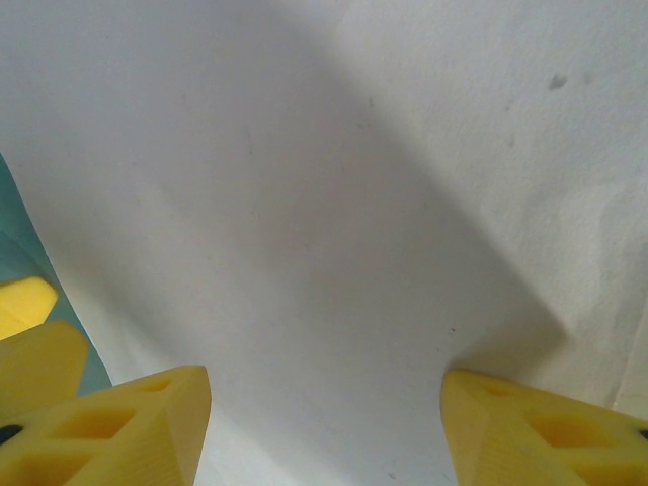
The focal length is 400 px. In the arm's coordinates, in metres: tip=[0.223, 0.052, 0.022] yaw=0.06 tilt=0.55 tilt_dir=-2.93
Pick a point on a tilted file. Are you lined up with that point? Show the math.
Tilted file: at (304, 233)
Spot straight below the gripper: (351, 353)
Offset right in the picture ≈ -0.013 m
Offset up in the picture ≈ 0.032 m
Picture right, in the arm's axes = (cos(yaw), sin(yaw)) = (cos(0.06), sin(0.06)) = (0.998, 0.060)
Picture up, in the arm's axes = (-sin(yaw), cos(yaw)) = (-0.060, 0.998)
Move = offset right × picture right + offset up × picture up = -0.013 × (0.998, 0.060) + 0.032 × (-0.060, 0.998) = (-0.015, 0.031) m
Target = tip + move = (0.223, 0.052) + (-0.015, 0.031) = (0.208, 0.083) m
Distance to move = √((-0.015)² + 0.031²) = 0.034 m
Lined up (within 0.02 m)? 0.034 ≥ 0.02, so no
